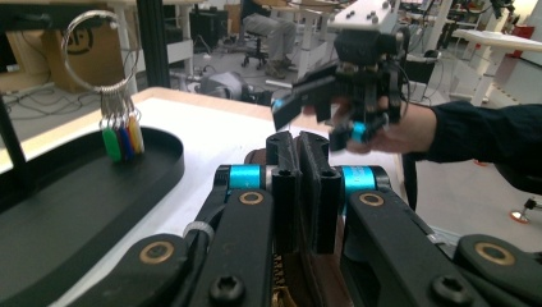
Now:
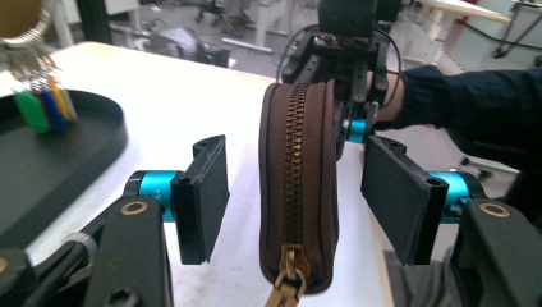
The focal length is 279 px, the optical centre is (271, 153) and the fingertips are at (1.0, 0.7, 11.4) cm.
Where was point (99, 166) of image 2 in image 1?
[162, 191]
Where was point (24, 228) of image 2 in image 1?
[102, 240]
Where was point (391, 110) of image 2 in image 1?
[424, 141]
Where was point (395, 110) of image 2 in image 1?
[428, 141]
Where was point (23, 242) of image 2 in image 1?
[100, 252]
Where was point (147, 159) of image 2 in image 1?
[200, 186]
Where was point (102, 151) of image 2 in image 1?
[165, 178]
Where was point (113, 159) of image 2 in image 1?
[173, 185]
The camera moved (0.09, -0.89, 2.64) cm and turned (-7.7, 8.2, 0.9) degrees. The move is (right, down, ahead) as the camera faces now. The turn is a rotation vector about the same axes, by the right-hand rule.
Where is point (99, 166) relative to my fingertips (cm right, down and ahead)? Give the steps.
Match in image 1: (162, 191)
Lens distortion: small, but there's too little parallax to triangulate reliably
Depth by eye: about 27.4 cm
Right of the camera: about -17.1 cm
Down from the camera: about 1.3 cm
Offset = (right, down, depth) - fingertips = (-17.1, 1.3, 27.4) - (1.0, 0.7, 11.4) = (-18.1, 0.6, 16.0) cm
Would closing now pinch that exact spot? no
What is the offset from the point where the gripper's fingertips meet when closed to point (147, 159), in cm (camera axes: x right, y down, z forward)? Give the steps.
Match in image 1: (200, 186)
Lens distortion: small
Without the rotation = (200, 186) rotated by (7.7, -8.2, -0.9) degrees = (156, 150)
Parallax in x = 156 - 147 = 9 px, too small to triangulate
Depth by eye: about 31.3 cm
Right of the camera = (x - centre x) * depth / focal length = (147 - 271) * 31.3 / 279 = -13.9 cm
Down from the camera = (y - centre y) * depth / focal length = (159 - 153) * 31.3 / 279 = 0.7 cm
Offset = (right, down, depth) - fingertips = (-13.9, 0.7, 31.3) - (1.0, 0.7, 11.4) = (-14.9, 0.0, 19.9) cm
Would closing now pinch that exact spot? no
